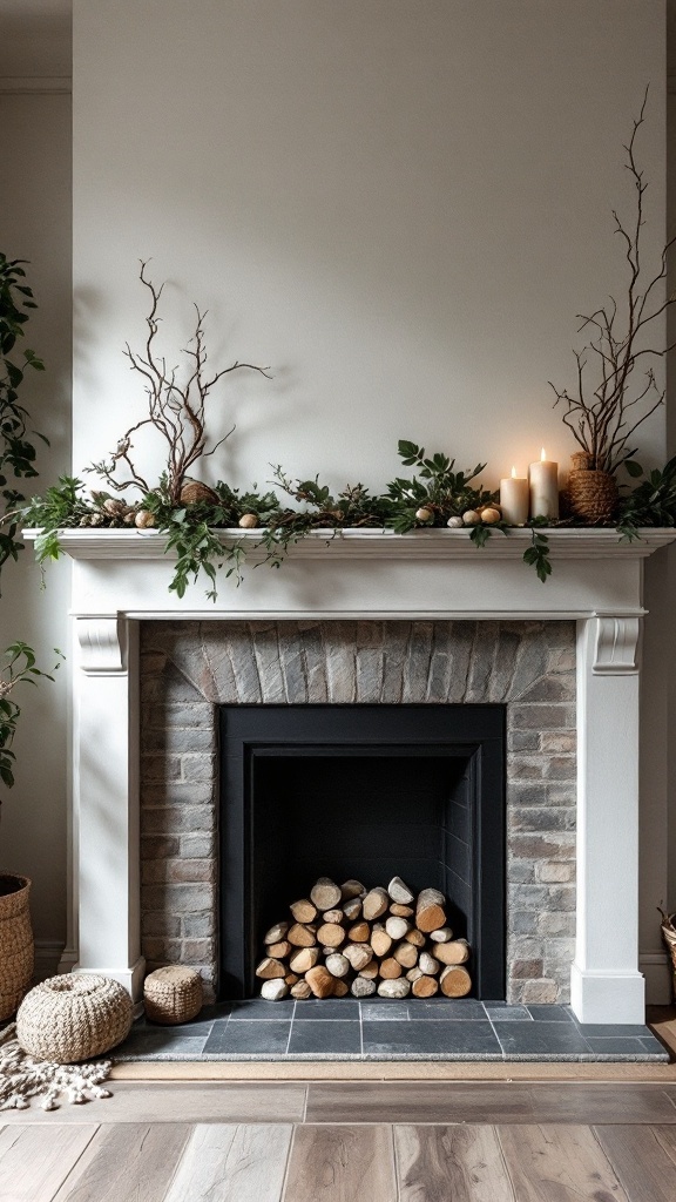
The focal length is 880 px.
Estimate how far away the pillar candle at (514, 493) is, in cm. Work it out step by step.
Edges: (513, 468), (513, 526)
Physical size ≈ 16.1 cm
Size in pixels = 526 − 468 = 58 px
Distance from the camera = focal length × physical size ÷ size in pixels = 880 × 16.1 ÷ 58 = 244.3 cm
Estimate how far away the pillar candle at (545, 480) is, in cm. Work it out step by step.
Edges: (542, 448), (544, 520)
Physical size ≈ 19.9 cm
Size in pixels = √((544 − 542)² + (520 − 448)²) = 72 px
Distance from the camera = focal length × physical size ÷ size in pixels = 880 × 19.9 ÷ 72 = 243.2 cm
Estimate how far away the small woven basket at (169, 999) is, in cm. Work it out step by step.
Edges: (173, 965), (173, 1025)
Physical size ≈ 16.7 cm
Size in pixels = 1025 − 965 = 60 px
Distance from the camera = focal length × physical size ÷ size in pixels = 880 × 16.7 ÷ 60 = 244.9 cm
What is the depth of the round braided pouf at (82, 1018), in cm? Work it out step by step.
Edges: (16, 1017), (133, 1017)
Physical size ≈ 30.0 cm
Size in pixels = 133 − 16 = 117 px
Distance from the camera = focal length × physical size ÷ size in pixels = 880 × 30.0 ÷ 117 = 225.6 cm
